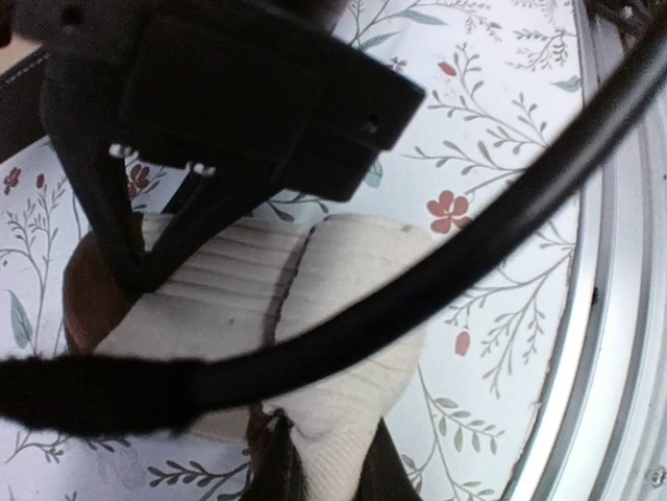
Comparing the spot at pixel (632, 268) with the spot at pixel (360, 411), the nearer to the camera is the spot at pixel (360, 411).
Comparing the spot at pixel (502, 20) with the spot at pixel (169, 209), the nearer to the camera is the spot at pixel (169, 209).
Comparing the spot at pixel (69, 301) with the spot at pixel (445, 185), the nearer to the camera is the spot at pixel (69, 301).
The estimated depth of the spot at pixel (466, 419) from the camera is 106 mm.
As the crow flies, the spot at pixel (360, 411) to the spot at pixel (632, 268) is 141 mm.
